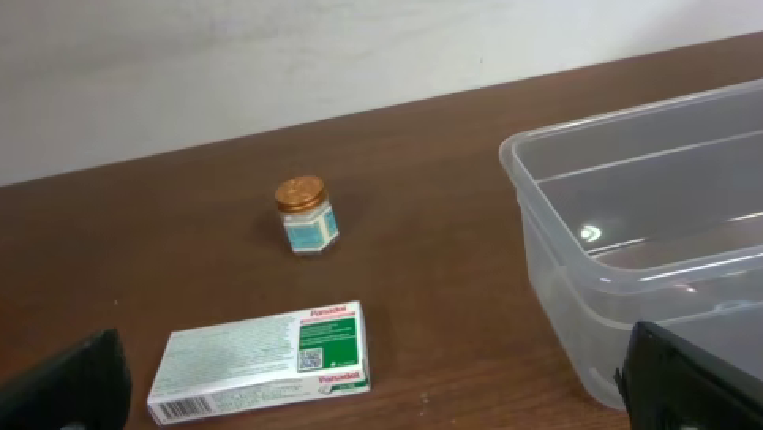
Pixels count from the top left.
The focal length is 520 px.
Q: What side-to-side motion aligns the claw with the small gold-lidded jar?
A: 2.3 inches to the left
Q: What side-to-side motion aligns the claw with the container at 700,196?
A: 8.0 inches to the right
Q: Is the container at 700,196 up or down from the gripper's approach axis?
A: down
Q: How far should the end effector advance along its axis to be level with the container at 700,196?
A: approximately 8.3 inches
